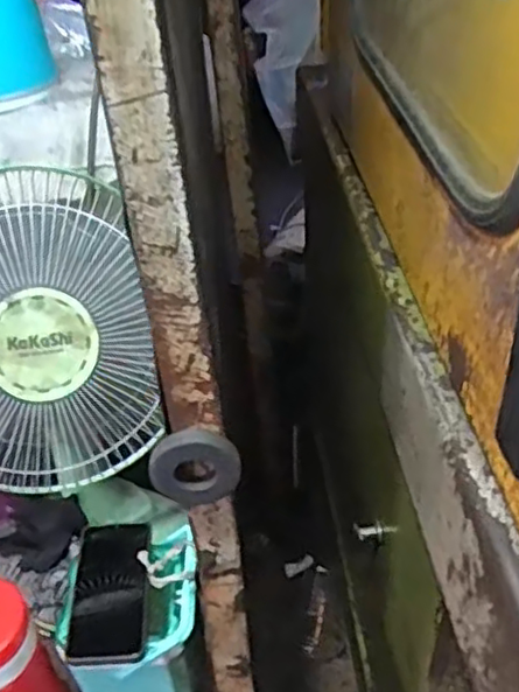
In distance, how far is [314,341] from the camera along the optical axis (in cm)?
159.9

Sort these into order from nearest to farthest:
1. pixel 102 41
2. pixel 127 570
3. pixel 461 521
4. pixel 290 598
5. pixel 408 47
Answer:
pixel 102 41, pixel 461 521, pixel 408 47, pixel 127 570, pixel 290 598

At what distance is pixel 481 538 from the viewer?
1.775 feet

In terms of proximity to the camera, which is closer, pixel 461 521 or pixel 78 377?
pixel 461 521

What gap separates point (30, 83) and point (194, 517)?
686mm

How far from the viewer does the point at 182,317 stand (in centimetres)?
50.6

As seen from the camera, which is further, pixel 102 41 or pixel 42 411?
pixel 42 411

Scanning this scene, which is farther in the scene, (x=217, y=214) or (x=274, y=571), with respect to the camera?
(x=274, y=571)

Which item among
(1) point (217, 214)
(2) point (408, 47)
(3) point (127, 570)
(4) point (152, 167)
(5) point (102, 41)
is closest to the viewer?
(5) point (102, 41)

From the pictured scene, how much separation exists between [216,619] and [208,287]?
0.671 m

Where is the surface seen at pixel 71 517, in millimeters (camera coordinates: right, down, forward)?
(-231, 211, 915)

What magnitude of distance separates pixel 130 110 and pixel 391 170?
0.442m

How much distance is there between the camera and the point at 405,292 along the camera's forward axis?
2.515 feet

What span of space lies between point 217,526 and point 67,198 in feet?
1.369

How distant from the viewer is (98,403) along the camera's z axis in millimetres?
786

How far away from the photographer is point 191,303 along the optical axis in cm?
50.2

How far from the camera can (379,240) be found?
85.7 cm

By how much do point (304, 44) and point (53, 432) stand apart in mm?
1059

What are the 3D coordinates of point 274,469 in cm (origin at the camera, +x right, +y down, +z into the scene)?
(2.8, 23.4, 143.6)

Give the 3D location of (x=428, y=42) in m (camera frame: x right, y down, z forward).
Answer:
(0.141, -0.253, 0.645)

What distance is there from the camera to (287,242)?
231.1 cm

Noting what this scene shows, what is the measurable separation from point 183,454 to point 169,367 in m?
0.075

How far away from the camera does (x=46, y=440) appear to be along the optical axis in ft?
2.532
